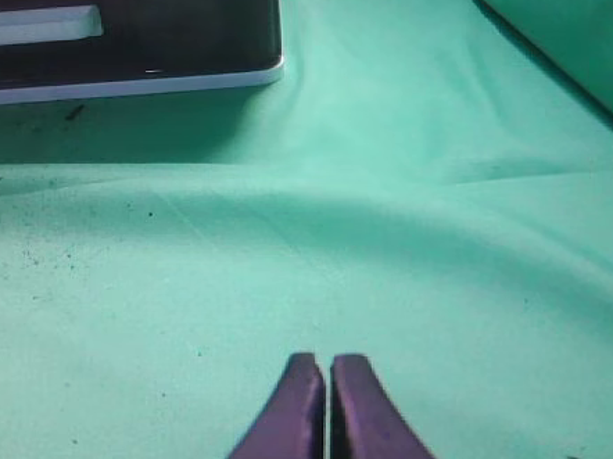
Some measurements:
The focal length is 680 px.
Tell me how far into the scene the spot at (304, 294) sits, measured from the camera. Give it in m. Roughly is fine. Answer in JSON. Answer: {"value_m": 0.32}
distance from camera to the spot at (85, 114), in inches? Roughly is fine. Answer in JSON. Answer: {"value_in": 18}
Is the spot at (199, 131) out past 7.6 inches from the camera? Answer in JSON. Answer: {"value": true}
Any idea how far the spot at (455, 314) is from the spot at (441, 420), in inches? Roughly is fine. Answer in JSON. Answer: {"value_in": 2}
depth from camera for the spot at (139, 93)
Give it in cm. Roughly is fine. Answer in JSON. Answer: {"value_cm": 48}
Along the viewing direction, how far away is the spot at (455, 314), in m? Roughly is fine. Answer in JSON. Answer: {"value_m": 0.30}
